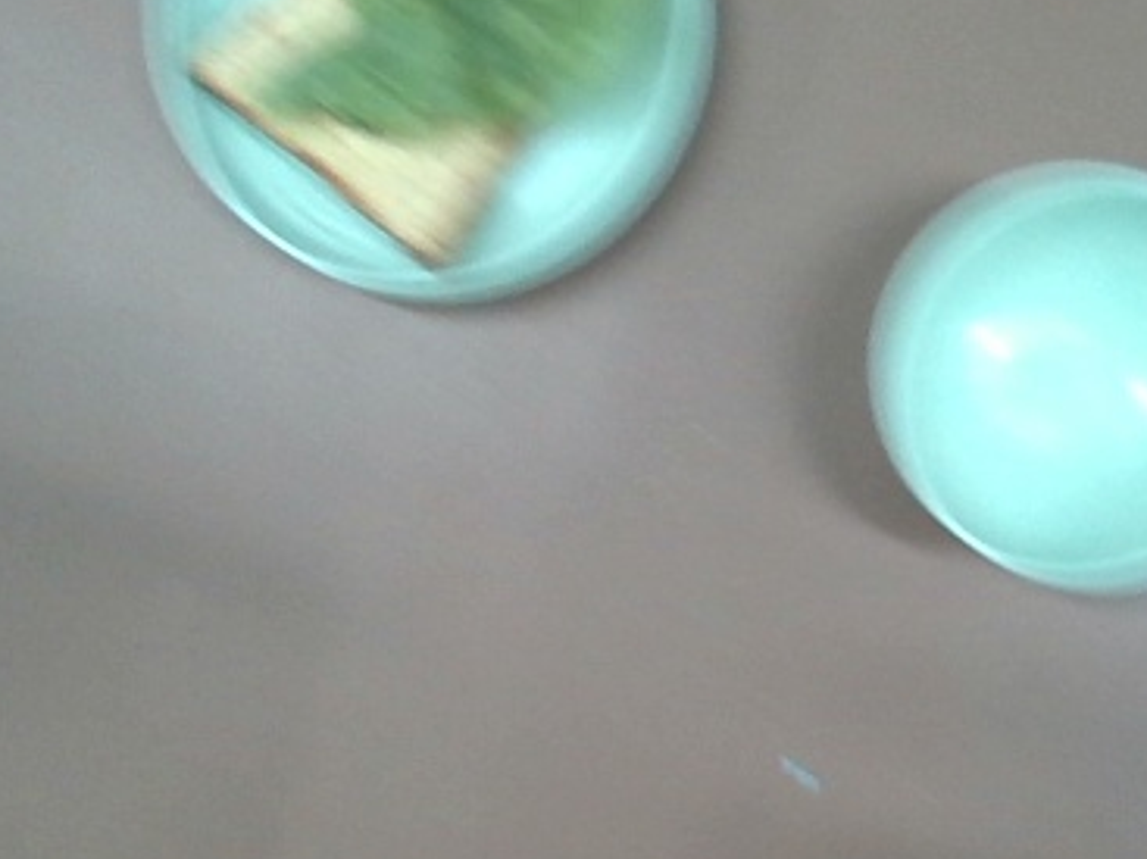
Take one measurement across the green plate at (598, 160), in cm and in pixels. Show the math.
Real size ≈ 22.2 cm
Edge pixels: (145, 53), (714, 53)
Apparent size = 714 − 145 = 569 px
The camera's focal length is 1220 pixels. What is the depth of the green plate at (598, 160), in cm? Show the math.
Distance from the camera = focal length × real size / apparent size = 1220 × 22.2 / 569 = 47.6 cm
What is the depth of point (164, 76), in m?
0.467
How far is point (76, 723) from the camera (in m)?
0.488
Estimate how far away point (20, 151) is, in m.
0.474
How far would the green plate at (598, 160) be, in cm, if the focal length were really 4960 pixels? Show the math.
Distance from the camera = focal length × real size / apparent size = 4960 × 22.2 / 569 = 193.5 cm
